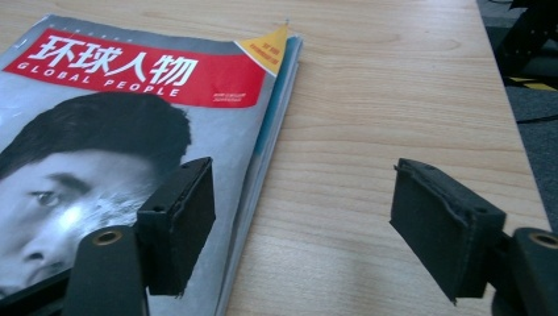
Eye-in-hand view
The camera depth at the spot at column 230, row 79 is 7.3 inches.
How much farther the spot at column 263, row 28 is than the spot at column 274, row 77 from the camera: 1.7 inches.
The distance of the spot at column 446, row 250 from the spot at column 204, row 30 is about 8.9 inches.
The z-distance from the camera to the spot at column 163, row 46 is 8.3 inches.
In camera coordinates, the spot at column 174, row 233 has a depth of 2.6 inches.
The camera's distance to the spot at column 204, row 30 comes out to 9.0 inches.
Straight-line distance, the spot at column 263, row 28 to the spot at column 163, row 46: 3.1 inches.
